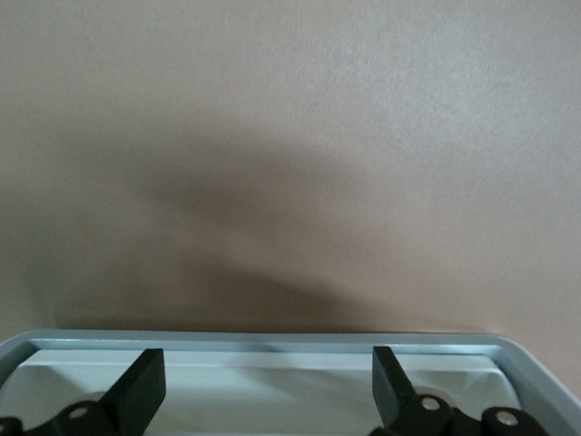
(1) How far into the scene is the drawer at (272,342), counting from the camera?
Solution: 186 millimeters
(2) What's the distance from my viewpoint to the spot at (183,222)?
Solution: 189 millimeters
(3) Guess how far the spot at (238,224) is from the lens.
Solution: 187 millimeters
(4) The spot at (132,402): more than 71 millimeters from the lens or not? Yes or no?
Solution: yes
(5) Tell me the distance from the viewpoint to the spot at (417,140).
Solution: 169 millimeters
